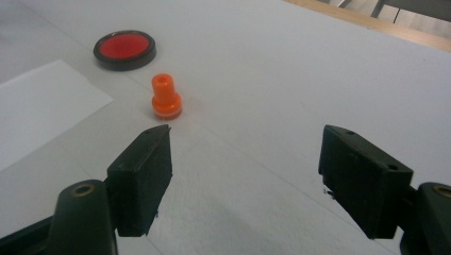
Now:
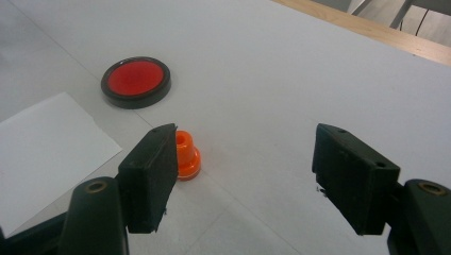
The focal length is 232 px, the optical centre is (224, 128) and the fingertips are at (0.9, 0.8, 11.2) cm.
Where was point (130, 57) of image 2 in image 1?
[119, 31]
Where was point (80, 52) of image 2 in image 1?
[72, 29]
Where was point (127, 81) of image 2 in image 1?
[116, 48]
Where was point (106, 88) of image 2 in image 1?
[98, 54]
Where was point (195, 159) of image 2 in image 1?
[176, 102]
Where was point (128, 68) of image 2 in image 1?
[117, 38]
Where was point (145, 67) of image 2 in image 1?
[133, 38]
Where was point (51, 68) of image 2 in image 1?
[46, 42]
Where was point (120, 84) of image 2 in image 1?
[111, 50]
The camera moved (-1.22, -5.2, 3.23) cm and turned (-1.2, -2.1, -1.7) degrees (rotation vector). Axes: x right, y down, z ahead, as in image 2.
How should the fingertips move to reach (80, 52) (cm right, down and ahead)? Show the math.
Match in image 1: (72, 29)
Lens distortion: small
With the camera's turn undone = (72, 29) rotated by (1.2, 2.1, 1.7) degrees = (86, 21)
Disparity in y = 21 - 52 = -31 px
Pixels from centre = 21 - 128 = -107 px
Depth = (focal length × move down - pixels from centre × move ahead) / disparity = (232 × (-5.2) - (-107) × 3.23) / (-31) = (-1206.4 - (-345.61)) / (-31) = -860.79 / (-31) = 27.8 cm
Right of the camera ≈ -17.5 cm
Down from the camera ≈ -9.2 cm
From the fingertips = (right, down, depth) - fingertips = (-17.5, -9.2, 27.8) - (0.9, 0.8, 11.2) = (-18.4, -10.0, 16.6) cm
Would closing now pinch that exact spot? no
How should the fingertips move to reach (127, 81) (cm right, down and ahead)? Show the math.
Match in image 1: (116, 48)
Lens distortion: small
With the camera's turn undone = (116, 48) rotated by (1.2, 2.1, 1.7) degrees = (128, 41)
Disparity in y = 41 - 81 = -40 px
Pixels from centre = 41 - 128 = -87 px
Depth = (focal length × move down - pixels from centre × move ahead) / disparity = (232 × (-5.2) - (-87) × 3.23) / (-40) = (-1206.4 - (-281.01)) / (-40) = -925.39 / (-40) = 23.1 cm
Right of the camera = (x - centre x) × depth / focal length = (127 - 224) × 23.1 / 232 = -9.7 cm
Down from the camera = (y - centre y) × depth / focal length = (81 - 128) × 23.1 / 232 = -4.7 cm
From the fingertips = (right, down, depth) - fingertips = (-9.7, -4.7, 23.1) - (0.9, 0.8, 11.2) = (-10.6, -5.5, 11.9) cm
Would closing now pinch that exact spot? no
